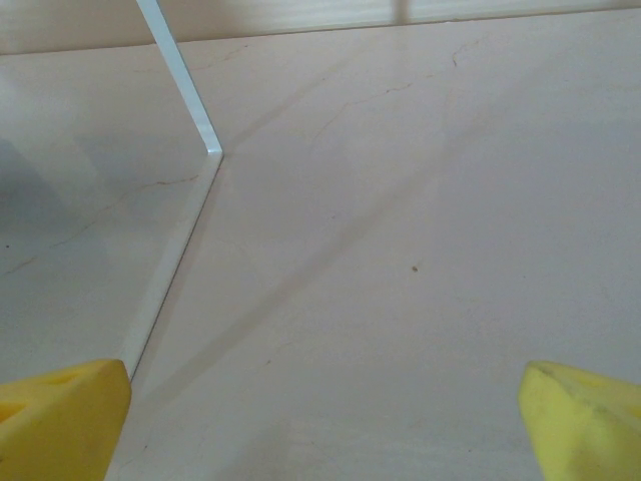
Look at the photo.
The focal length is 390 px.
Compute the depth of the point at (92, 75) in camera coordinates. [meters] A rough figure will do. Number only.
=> 0.42
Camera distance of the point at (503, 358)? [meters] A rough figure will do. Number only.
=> 0.17
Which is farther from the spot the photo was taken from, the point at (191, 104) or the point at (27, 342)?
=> point at (191, 104)
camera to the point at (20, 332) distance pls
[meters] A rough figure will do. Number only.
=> 0.22
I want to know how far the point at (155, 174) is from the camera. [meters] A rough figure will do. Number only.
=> 0.29
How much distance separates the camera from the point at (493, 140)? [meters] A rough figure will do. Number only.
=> 0.26
